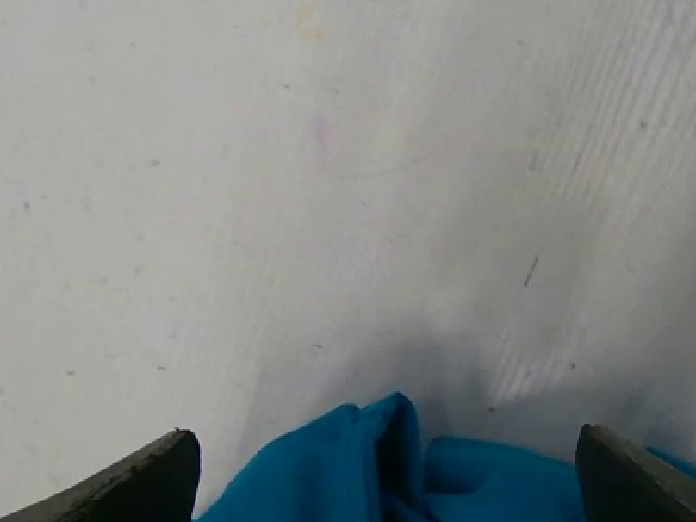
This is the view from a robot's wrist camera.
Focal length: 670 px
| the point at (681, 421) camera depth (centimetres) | 18.3 |
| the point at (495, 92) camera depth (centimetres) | 19.8 |
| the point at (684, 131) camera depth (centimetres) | 17.5 |
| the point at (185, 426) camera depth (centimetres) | 27.8 |
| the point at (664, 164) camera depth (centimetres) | 17.8 |
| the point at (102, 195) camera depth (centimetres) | 28.0 |
